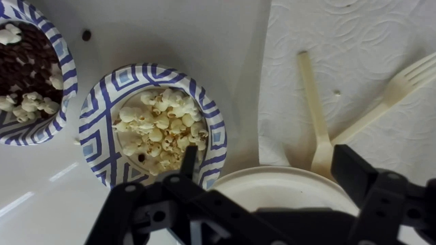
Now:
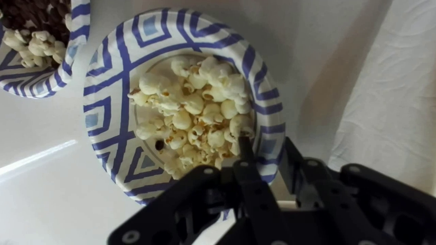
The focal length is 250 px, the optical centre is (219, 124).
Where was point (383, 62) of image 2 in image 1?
[271, 72]
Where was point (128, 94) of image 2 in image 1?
[112, 125]
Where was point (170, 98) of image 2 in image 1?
[145, 121]
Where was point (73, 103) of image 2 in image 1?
[63, 142]
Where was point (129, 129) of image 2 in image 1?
[116, 151]
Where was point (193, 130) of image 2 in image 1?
[166, 139]
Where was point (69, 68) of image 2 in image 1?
[64, 115]
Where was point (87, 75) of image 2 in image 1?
[80, 117]
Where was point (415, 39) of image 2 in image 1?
[283, 57]
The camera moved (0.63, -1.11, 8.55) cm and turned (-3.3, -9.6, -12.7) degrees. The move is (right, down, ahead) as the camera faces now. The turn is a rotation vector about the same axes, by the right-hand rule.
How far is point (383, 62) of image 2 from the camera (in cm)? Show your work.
In image 1: (271, 72)
Lens distortion: small
Without the rotation = (271, 72) rotated by (3.3, 9.6, 12.7) degrees = (330, 72)
Disparity in x = 330 − 383 = -53 px
Pixels from centre = 330 − 219 = 111 px
Depth = (focal length × move right − pixels from centre × move ahead) / disparity = (250 × 0.63 − 111 × 8.55) / (-53) = (157.5 − 949.05) / (-53) = -791.55 / (-53) = 14.9 cm
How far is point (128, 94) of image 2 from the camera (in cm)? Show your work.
In image 1: (112, 125)
Lens distortion: small
Without the rotation = (112, 125) rotated by (3.3, 9.6, 12.7) degrees = (162, 93)
Disparity in x = 162 − 128 = 34 px
Pixels from centre = 162 − 219 = -57 px
Depth = (focal length × move right − pixels from centre × move ahead) / disparity = (250 × 0.63 − (-57) × 8.55) / 34 = (157.5 − (-487.35)) / 34 = 644.85 / 34 = 19.0 cm
